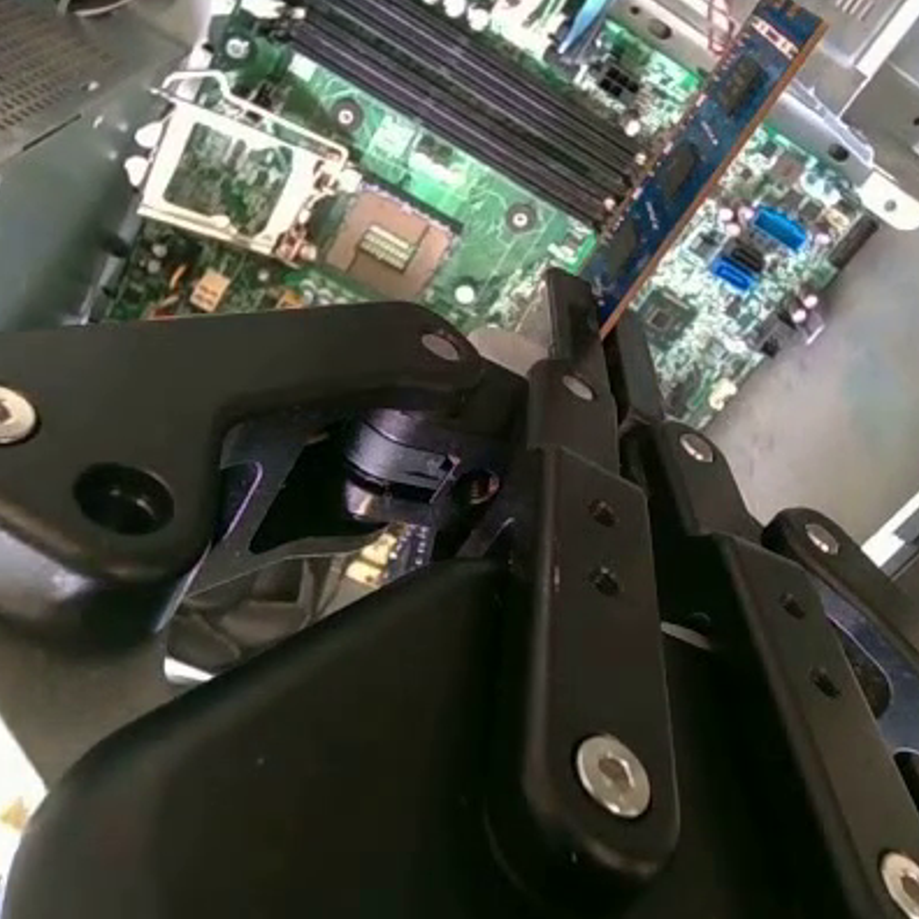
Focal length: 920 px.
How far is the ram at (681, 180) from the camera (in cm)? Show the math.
Real size ≈ 5.6 cm
Opposite edges: (599, 305), (798, 6)
Size in pixels = √((798 - 599)² + (305 - 6)²) = 359 px
Depth = focal length · real size / size in pixels = 920 · 5.6 / 359 = 14.4 cm
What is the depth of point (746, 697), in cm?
8.1
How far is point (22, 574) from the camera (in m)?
0.06
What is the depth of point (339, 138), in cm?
34.0
